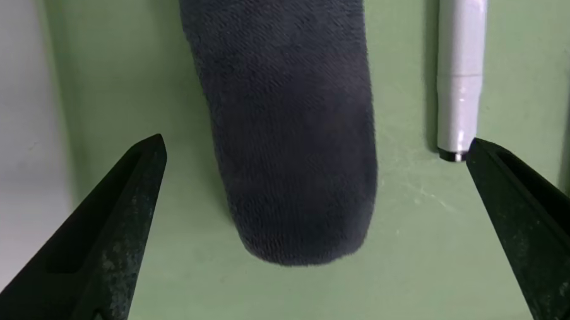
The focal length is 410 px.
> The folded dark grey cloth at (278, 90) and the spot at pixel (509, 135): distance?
0.13 metres
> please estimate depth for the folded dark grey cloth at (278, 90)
0.12 metres
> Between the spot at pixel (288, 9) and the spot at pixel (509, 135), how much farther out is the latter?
0.07 metres
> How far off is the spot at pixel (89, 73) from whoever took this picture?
0.15 metres
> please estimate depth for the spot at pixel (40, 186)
0.16 metres
